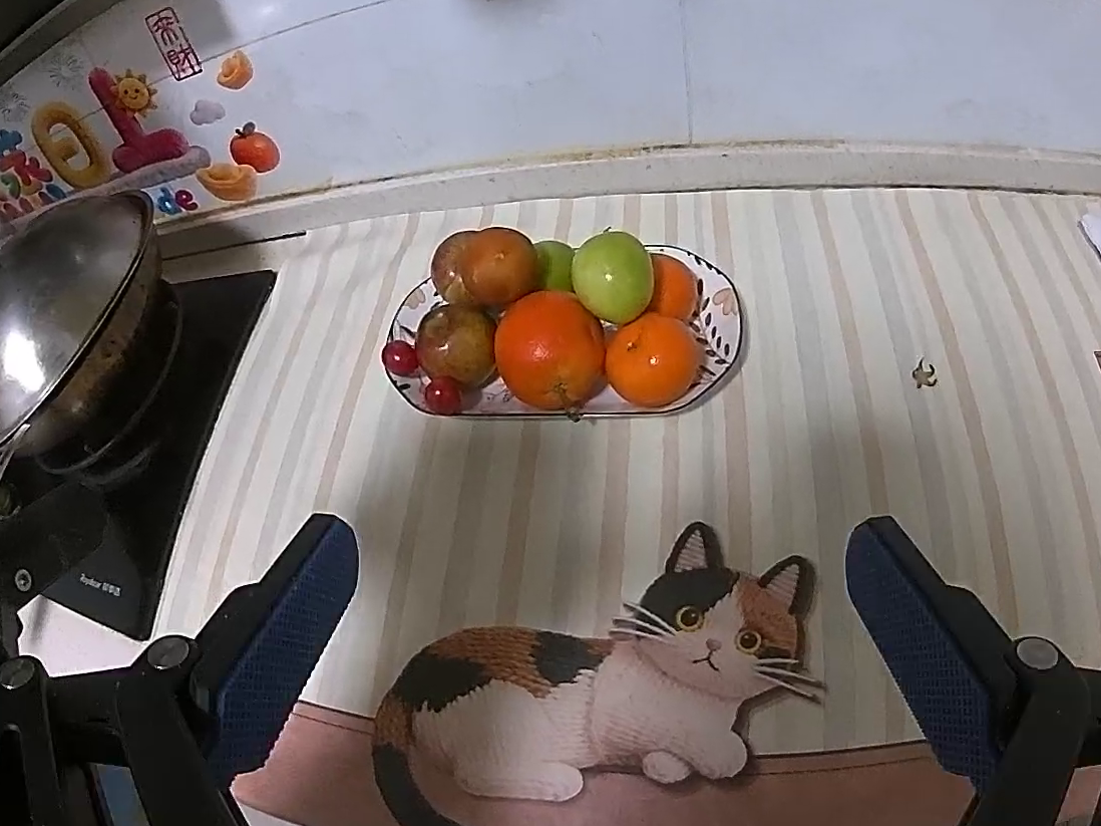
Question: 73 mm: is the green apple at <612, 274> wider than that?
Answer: No

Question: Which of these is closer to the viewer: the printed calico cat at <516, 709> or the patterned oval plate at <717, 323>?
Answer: The printed calico cat is nearer the lens.

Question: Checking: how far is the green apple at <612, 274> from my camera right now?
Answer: Maybe 397 mm.

